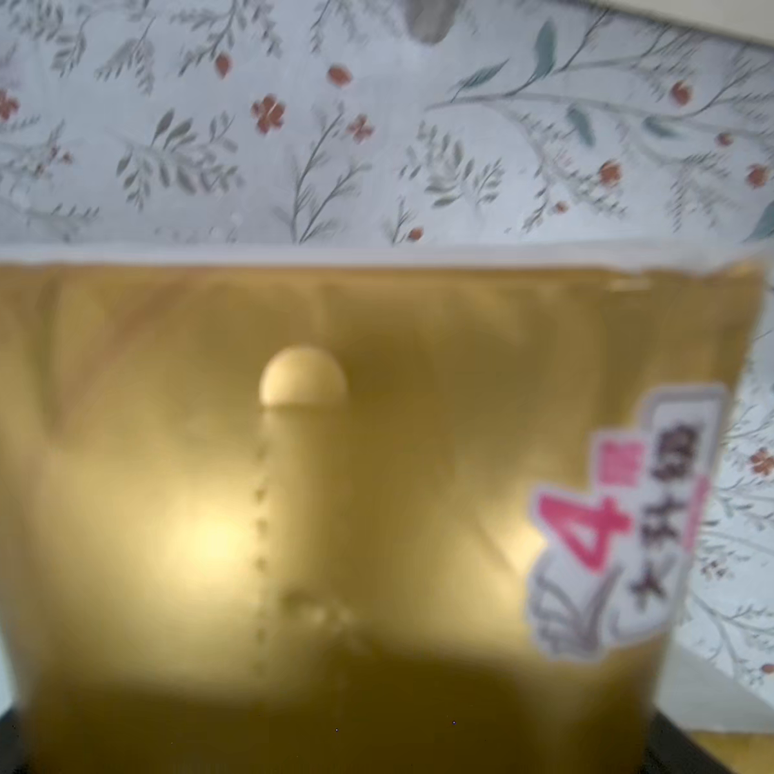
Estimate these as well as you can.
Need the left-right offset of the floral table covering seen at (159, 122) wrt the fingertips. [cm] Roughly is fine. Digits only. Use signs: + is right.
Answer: -9
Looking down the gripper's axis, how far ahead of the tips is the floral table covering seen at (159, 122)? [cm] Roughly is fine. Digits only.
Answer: 18
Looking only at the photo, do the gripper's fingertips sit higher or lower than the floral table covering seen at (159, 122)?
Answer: lower
